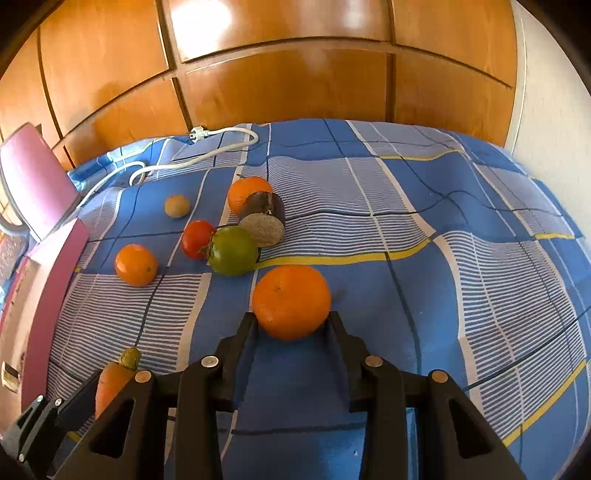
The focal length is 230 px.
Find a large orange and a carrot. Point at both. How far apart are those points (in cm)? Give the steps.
Large orange: pixel (292, 297), depth ≈ 10.4 cm
Carrot: pixel (115, 375), depth ≈ 8.5 cm
Gap in the image plane ≈ 10.8 cm
Depth gap = 10.4 − 8.5 = 1.9 cm
Distance = √(gap in the image plane² + depth gap²) = √(10.8² + 1.9²) = 11.0 cm
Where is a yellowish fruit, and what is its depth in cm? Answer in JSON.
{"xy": [177, 205], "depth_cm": 20.2}
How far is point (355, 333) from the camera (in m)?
0.117
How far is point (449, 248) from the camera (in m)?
0.129
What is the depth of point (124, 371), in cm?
9.0
